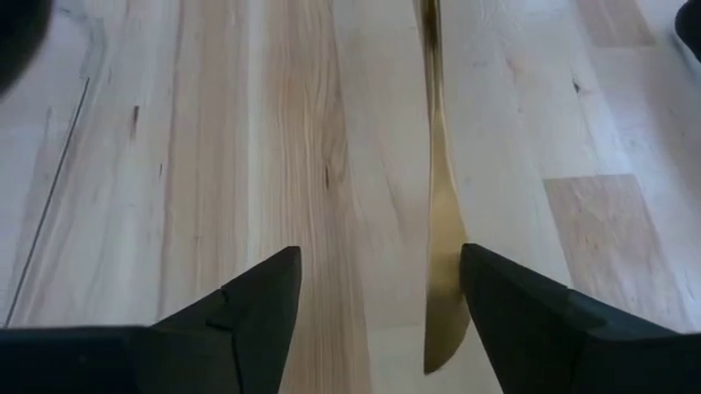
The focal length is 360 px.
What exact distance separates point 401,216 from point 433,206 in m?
0.016

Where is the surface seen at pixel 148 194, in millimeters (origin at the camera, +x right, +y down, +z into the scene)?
(-90, -3, 156)

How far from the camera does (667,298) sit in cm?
15.4

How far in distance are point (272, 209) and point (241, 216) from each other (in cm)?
1.3

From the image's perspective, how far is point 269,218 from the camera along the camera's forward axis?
15.6cm

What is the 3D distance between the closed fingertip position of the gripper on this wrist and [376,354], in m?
0.051

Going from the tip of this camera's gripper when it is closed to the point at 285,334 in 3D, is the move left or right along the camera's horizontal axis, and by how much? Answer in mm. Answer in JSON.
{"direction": "left", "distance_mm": 27}

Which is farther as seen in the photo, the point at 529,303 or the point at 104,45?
the point at 104,45

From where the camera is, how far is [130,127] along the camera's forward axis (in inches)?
6.58

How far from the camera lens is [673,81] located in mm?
198

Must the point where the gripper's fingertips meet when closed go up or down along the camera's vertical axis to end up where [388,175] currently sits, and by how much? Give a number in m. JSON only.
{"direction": "up", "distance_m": 0.031}

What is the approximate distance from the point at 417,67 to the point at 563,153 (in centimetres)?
8.7

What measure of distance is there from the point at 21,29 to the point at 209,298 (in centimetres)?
21.0

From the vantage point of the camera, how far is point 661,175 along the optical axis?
17.6 cm

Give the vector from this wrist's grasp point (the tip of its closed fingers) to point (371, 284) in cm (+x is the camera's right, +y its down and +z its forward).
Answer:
(-0.2, 1.6, 3.9)

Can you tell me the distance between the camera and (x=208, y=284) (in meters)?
0.144

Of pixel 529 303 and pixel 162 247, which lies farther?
pixel 162 247

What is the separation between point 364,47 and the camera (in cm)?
19.3

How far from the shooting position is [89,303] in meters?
0.138

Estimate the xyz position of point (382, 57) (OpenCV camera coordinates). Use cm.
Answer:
(1.6, -7.7, 19.2)

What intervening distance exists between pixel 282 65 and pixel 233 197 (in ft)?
0.251

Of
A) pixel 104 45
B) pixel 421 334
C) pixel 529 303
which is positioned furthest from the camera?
pixel 104 45

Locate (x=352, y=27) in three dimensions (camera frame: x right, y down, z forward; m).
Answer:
(0.000, -0.097, 0.198)

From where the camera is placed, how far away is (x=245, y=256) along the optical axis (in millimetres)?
149

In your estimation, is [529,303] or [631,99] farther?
[631,99]

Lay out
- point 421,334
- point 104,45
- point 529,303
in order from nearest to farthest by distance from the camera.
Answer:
point 529,303 → point 421,334 → point 104,45

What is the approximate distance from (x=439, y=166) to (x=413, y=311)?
0.068 meters
